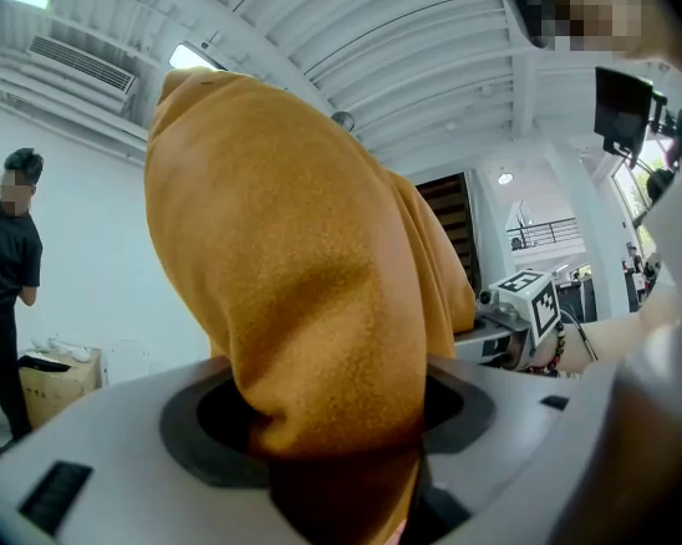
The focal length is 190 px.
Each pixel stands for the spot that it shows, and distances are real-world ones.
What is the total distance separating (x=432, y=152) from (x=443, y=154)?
0.131 m

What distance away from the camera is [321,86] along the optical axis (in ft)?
3.696

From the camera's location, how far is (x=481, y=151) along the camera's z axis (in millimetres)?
1432

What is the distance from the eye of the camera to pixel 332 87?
1141 millimetres

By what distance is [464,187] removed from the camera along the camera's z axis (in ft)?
6.456

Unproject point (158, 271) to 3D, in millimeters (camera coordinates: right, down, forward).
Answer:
(-1820, 26, 1407)

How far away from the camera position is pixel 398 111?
1357mm

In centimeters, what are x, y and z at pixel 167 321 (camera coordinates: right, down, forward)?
(-172.3, 53.0, 143.0)

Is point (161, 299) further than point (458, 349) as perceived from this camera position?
Yes

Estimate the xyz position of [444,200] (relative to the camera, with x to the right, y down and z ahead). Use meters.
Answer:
(1.401, -0.935, 2.250)

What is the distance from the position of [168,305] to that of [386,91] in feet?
8.903

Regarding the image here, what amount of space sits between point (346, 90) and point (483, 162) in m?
1.563

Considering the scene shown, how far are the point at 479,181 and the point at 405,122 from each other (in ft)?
3.287

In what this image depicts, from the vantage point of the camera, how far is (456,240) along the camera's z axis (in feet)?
8.490

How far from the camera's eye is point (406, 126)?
1517 mm

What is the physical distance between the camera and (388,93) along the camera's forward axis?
3.910ft

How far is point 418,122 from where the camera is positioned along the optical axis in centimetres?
145.8

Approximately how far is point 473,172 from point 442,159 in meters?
0.463

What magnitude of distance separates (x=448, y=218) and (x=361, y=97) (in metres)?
1.905
